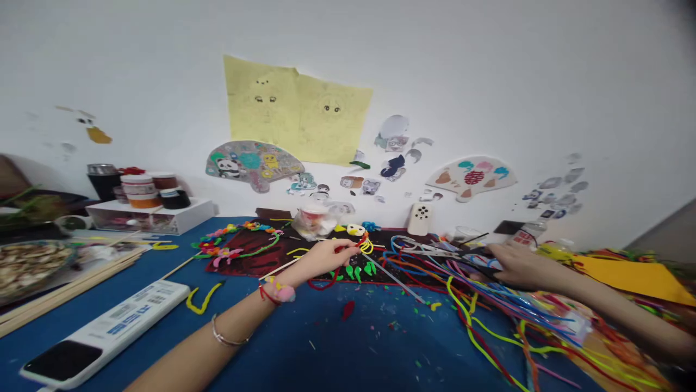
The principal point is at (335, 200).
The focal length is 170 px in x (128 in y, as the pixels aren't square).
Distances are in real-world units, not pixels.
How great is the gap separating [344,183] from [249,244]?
0.398m

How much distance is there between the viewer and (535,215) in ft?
2.447

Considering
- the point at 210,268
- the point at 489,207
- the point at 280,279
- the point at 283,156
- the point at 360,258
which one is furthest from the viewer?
the point at 489,207

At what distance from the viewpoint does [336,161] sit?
0.603 metres

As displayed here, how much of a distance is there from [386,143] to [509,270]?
50.2 centimetres

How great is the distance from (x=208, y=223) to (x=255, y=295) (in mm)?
501

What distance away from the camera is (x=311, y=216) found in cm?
52.0

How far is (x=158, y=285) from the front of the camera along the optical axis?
31.9cm

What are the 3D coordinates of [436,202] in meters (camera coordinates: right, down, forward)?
(0.403, 0.013, 0.684)

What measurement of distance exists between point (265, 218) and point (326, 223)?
25.1 cm

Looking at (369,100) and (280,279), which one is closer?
(280,279)

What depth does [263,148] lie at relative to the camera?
1.837 ft

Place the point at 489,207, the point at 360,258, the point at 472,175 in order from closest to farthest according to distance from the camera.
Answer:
the point at 360,258, the point at 472,175, the point at 489,207

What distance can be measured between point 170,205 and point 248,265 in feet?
1.212

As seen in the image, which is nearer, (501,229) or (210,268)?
(210,268)

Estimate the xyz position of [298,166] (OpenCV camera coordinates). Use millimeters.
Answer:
(-126, -154, 586)

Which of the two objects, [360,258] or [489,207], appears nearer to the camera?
[360,258]

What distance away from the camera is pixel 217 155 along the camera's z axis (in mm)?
577

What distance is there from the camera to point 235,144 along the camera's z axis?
1.830 ft

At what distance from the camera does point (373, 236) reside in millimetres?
640

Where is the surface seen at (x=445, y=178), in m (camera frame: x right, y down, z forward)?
(0.406, -0.106, 0.632)

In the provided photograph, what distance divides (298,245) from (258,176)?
0.345m

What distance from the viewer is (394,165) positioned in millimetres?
604
